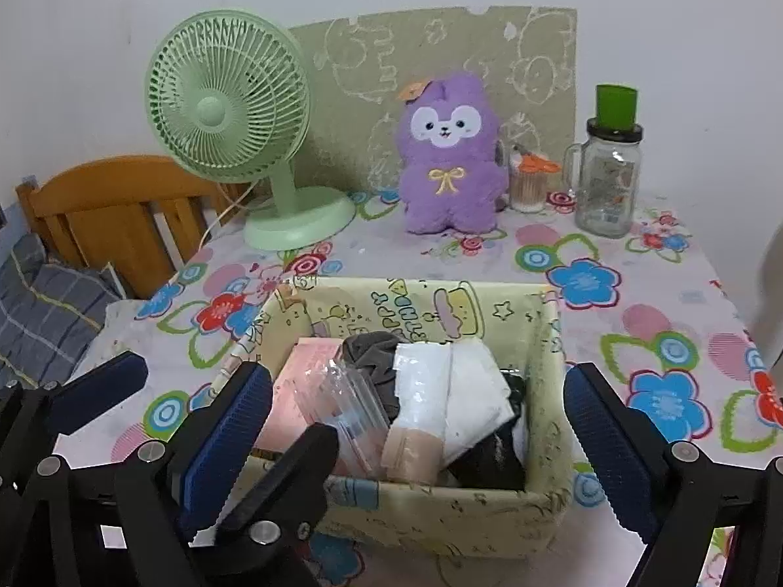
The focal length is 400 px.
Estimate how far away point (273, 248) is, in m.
0.53
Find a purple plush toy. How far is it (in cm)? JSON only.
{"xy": [450, 163], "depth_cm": 48.7}
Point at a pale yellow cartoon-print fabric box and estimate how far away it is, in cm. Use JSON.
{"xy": [440, 520], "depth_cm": 15.3}
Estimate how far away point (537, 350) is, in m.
0.24
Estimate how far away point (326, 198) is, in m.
0.59
